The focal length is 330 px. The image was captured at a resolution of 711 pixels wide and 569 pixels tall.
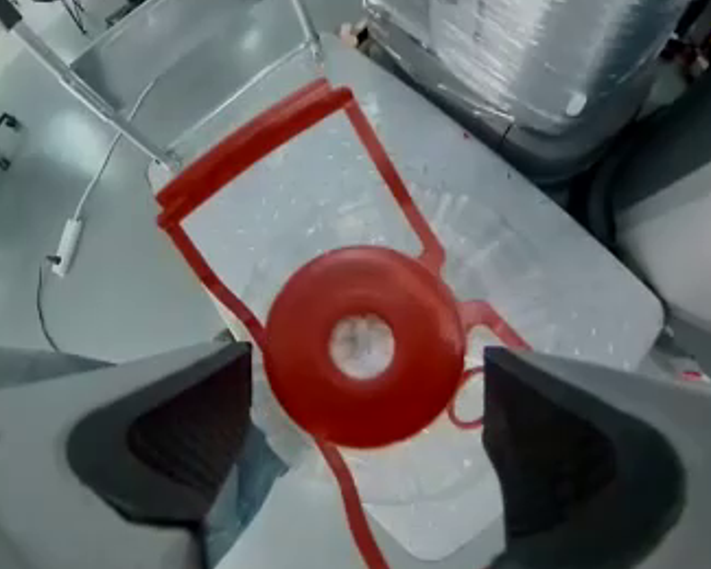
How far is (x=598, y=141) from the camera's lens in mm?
572

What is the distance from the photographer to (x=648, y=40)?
1.104ft

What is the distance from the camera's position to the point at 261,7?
1.021 meters

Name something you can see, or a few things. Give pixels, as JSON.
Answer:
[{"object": "red cap", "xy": [359, 342]}]

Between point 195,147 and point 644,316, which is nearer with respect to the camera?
point 644,316

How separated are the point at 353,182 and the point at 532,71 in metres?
0.400

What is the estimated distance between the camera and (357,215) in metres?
0.639

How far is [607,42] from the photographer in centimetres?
32.4

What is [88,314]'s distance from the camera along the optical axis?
3.037ft

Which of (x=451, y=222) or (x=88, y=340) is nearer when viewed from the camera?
(x=451, y=222)

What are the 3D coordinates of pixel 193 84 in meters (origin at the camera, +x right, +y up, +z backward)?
(-0.617, 0.708, -0.999)

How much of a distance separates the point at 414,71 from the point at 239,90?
45.4 centimetres

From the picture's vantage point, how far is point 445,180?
2.042 ft

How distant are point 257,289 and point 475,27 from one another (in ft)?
2.076

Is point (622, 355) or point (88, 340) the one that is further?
point (88, 340)

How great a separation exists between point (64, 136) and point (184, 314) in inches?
43.15

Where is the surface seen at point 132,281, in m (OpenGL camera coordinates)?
(-0.670, -0.021, -0.914)

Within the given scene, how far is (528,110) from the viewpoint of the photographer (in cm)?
51.0
